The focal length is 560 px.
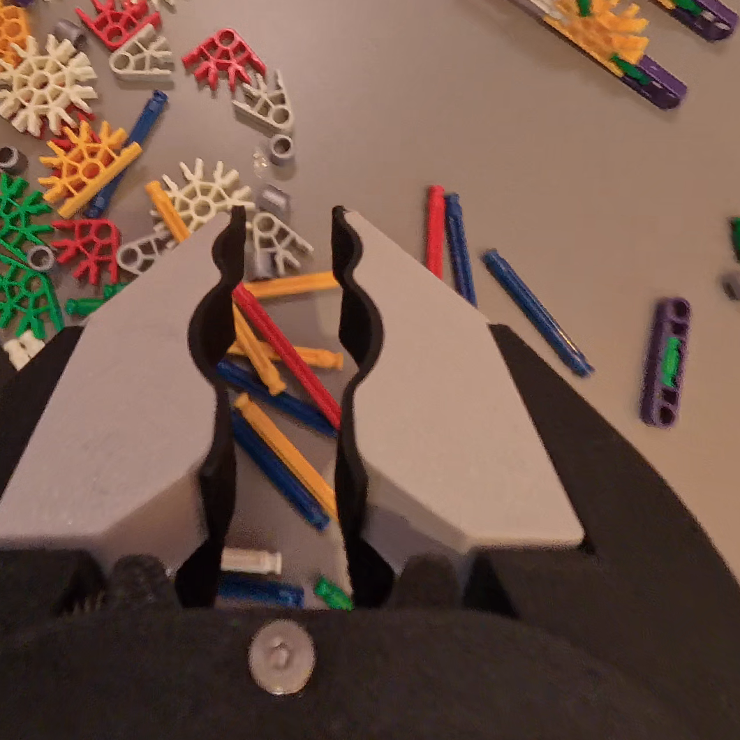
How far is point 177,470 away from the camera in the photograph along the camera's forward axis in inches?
2.77

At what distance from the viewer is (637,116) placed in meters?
0.223

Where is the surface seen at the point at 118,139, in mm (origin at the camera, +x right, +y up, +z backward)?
(-92, 83, -179)

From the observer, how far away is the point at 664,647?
6.5cm

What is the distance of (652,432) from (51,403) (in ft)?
0.682

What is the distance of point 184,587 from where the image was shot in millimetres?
196

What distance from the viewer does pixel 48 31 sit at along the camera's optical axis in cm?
18.3

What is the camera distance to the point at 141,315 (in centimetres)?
9.0

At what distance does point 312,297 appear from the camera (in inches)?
8.06

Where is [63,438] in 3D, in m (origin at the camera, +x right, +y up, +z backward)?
(-0.041, -0.008, -0.071)

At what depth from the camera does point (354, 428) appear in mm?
79

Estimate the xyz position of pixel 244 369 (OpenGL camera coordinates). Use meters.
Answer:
(-0.047, 0.002, -0.198)

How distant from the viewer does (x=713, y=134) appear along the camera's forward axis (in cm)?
22.8
